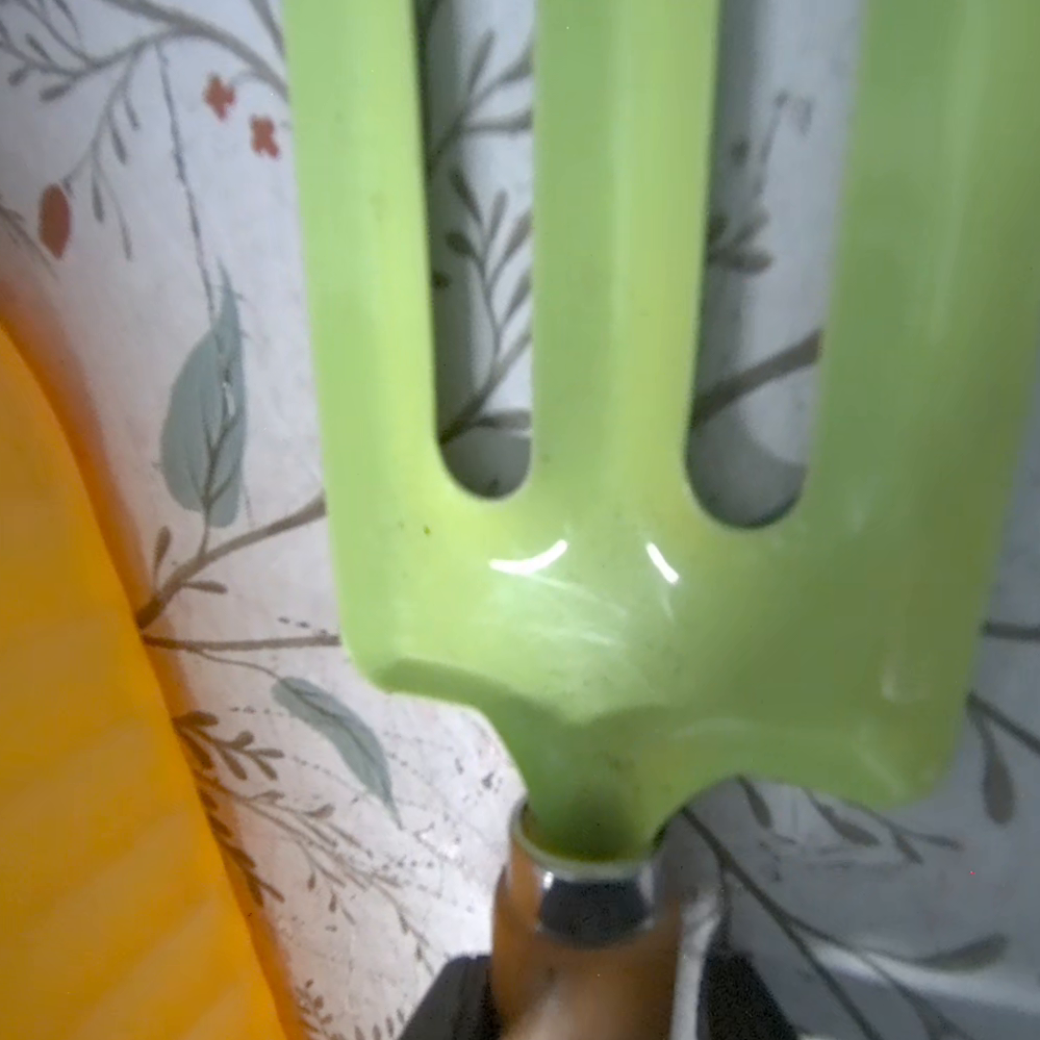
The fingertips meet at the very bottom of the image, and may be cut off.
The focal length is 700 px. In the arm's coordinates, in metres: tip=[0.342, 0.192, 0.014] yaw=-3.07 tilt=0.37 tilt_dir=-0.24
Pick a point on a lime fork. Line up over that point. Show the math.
Lime fork: at (641, 633)
Where the gripper would land: (610, 997)
Gap right in the picture ≈ 0.003 m
Gap up in the picture ≈ 0.051 m
Picture right, in the arm's axes = (cos(yaw), sin(yaw)) = (cos(-3.07), sin(-3.07)) = (-0.997, -0.072)
Picture up, in the arm's axes = (-sin(yaw), cos(yaw)) = (0.072, -0.997)
Move = gap right × picture right + gap up × picture up = 0.003 × (-0.997, -0.072) + 0.051 × (0.072, -0.997) = (0.001, -0.051) m
Goal = tip + move = (0.342, 0.192) + (0.001, -0.051) = (0.343, 0.141) m
Distance to move = √(0.001² + (-0.051)²) = 0.051 m
Lined up before moving (within 0.02 m)? 0.051 ≥ 0.02, so no
